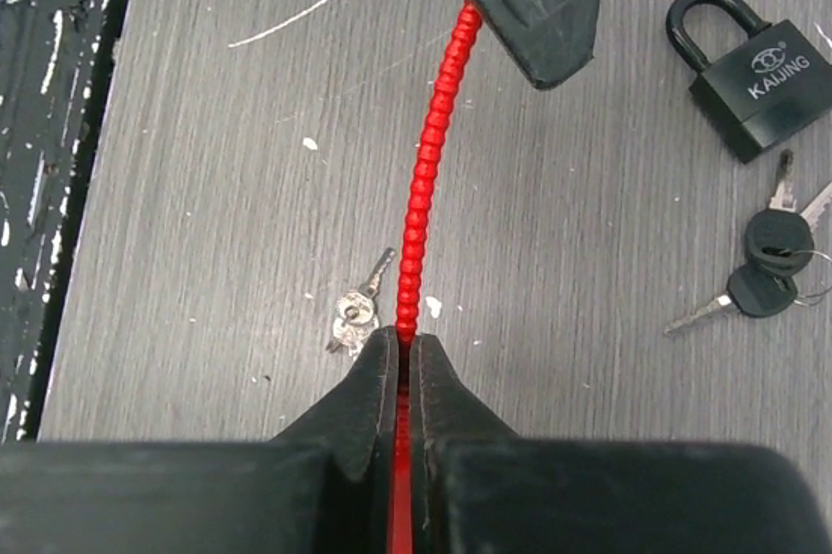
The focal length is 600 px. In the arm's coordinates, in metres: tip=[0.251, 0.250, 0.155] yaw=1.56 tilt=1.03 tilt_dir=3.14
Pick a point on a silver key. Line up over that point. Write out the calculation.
Silver key: at (816, 210)
Where the gripper would land: (415, 357)
Error right in the picture ≈ 0.194 m
Error up in the picture ≈ 0.068 m
Picture right, in the arm's axes = (cos(yaw), sin(yaw)) = (cos(1.56), sin(1.56)) = (0.011, 1.000)
Picture up, in the arm's axes = (-sin(yaw), cos(yaw)) = (-1.000, 0.011)
Move = error right × picture right + error up × picture up = 0.194 × (0.011, 1.000) + 0.068 × (-1.000, 0.011) = (-0.066, 0.195) m
New position = tip + move = (0.251, 0.250) + (-0.066, 0.195) = (0.185, 0.445) m
Length of the move = √((-0.066)² + 0.195²) = 0.206 m
Lined up before the move (within 0.02 m)? 0.206 ≥ 0.02, so no
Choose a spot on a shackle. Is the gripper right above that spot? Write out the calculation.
Shackle: at (728, 2)
Where the gripper would land: (415, 357)
Error right in the picture ≈ 0.157 m
Error up in the picture ≈ 0.173 m
Picture right, in the arm's axes = (cos(yaw), sin(yaw)) = (cos(1.56), sin(1.56)) = (0.011, 1.000)
Picture up, in the arm's axes = (-sin(yaw), cos(yaw)) = (-1.000, 0.011)
Move = error right × picture right + error up × picture up = 0.157 × (0.011, 1.000) + 0.173 × (-1.000, 0.011) = (-0.171, 0.159) m
New position = tip + move = (0.251, 0.250) + (-0.171, 0.159) = (0.080, 0.409) m
Length of the move = √((-0.171)² + 0.159²) = 0.233 m
Lined up (within 0.02 m)? 0.233 ≥ 0.02, so no
